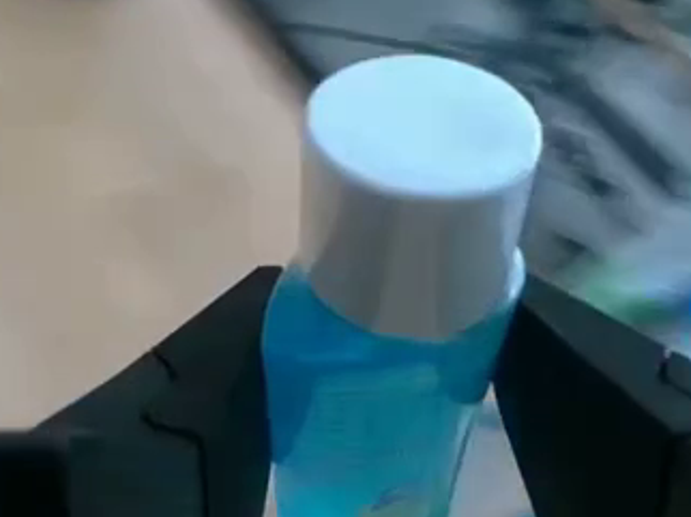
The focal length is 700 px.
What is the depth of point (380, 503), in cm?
9.4
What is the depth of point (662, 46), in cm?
262.7
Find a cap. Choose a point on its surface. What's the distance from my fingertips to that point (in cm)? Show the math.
Where the fingertips would meet: at (382, 290), depth ≈ 10.9 cm
Cap: at (423, 127), depth ≈ 6.9 cm
Forward = object depth - fingertip depth = 6.9 - 10.9 = -4.0 cm
Right of the fingertips ≈ 0.0 cm
Down from the fingertips ≈ -2.3 cm
Distance = sqrt(forward^2 + right^2 + down^2) = sqrt((-4.0)^2 + 0.0^2 + (-2.3)^2) = 4.6 cm
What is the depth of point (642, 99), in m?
2.631
